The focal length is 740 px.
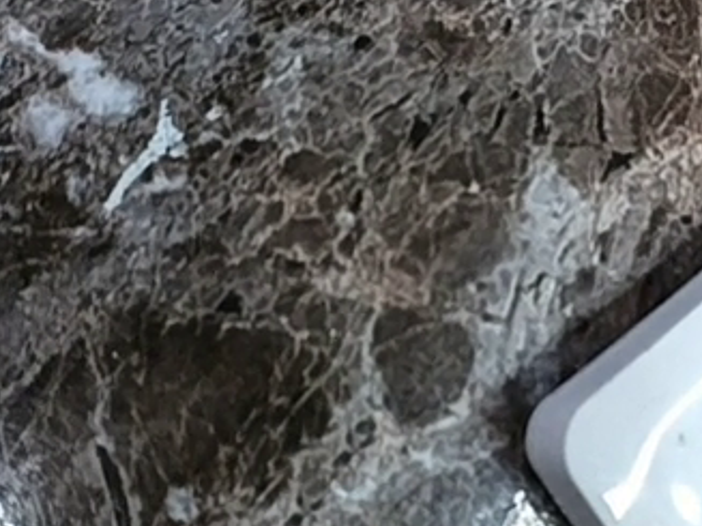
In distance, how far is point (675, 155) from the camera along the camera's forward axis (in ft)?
0.387

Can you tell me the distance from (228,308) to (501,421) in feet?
0.143

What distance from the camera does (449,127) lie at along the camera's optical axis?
114 millimetres

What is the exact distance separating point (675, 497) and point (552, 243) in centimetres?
4.4

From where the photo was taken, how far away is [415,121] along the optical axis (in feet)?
0.372

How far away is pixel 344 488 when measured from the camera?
0.103 metres

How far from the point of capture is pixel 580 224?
11.4 centimetres

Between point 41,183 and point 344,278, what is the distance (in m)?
0.048

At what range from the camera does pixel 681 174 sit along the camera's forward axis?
0.385ft

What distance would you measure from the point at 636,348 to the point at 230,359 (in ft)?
0.187

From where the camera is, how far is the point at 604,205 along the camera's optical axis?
115 millimetres

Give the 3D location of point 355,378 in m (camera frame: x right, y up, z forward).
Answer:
(0.001, -0.017, 0.106)

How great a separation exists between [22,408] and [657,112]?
0.114 m

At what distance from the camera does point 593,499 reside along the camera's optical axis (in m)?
0.089

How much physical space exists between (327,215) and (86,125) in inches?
1.57

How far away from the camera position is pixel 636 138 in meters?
0.117

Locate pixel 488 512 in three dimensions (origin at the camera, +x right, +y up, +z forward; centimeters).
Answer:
(2.0, -3.7, 10.4)

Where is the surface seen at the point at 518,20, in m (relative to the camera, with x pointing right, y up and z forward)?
(0.028, 0.042, 0.119)
